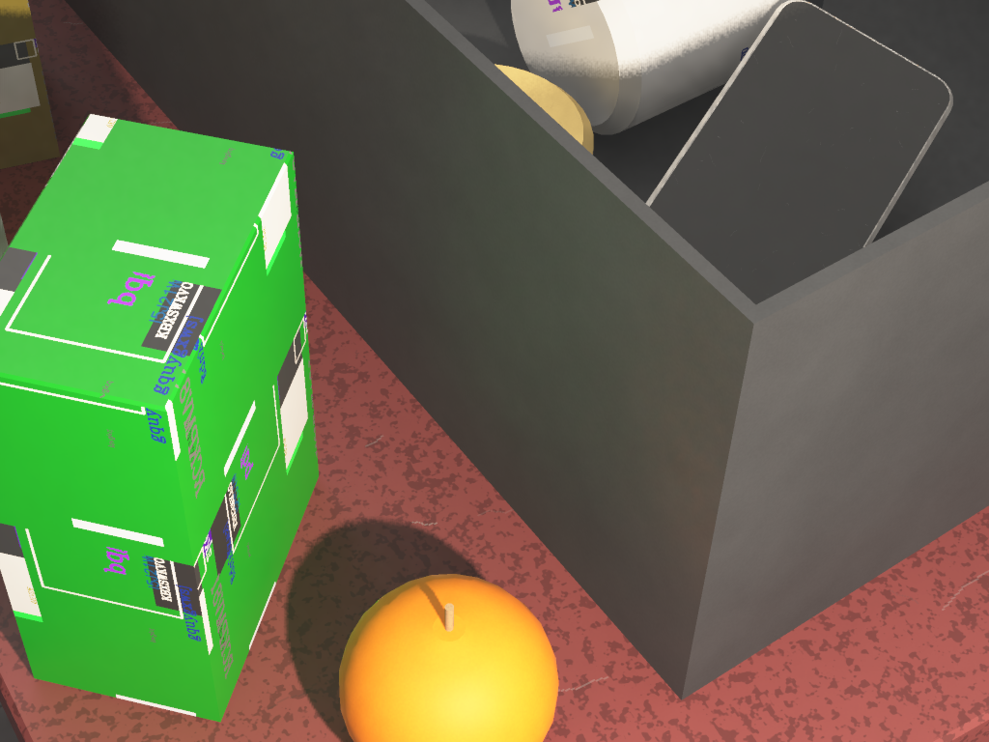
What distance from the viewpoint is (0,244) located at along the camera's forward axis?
22.97 inches

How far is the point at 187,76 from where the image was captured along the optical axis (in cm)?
69.1

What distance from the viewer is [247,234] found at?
479 millimetres

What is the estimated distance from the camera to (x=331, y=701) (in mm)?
554

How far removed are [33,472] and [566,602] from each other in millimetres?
186

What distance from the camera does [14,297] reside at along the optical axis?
1.515 ft

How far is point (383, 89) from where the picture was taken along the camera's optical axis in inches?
21.56

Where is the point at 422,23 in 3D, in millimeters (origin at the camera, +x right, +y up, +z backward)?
(-20, 98, -507)

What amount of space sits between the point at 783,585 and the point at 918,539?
0.07 metres

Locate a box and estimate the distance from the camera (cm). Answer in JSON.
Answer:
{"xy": [153, 412], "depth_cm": 44.0}

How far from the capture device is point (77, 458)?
0.46 m

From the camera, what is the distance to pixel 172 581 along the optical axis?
1.623 ft

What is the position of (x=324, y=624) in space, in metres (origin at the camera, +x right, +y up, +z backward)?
(-0.054, -0.080, -0.572)

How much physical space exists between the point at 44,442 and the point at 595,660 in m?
0.19

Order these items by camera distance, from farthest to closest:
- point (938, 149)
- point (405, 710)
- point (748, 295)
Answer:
point (938, 149) → point (748, 295) → point (405, 710)

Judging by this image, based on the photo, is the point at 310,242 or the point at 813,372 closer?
the point at 813,372

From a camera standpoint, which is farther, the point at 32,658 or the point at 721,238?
the point at 721,238

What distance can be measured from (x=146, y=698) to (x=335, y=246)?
0.18 metres
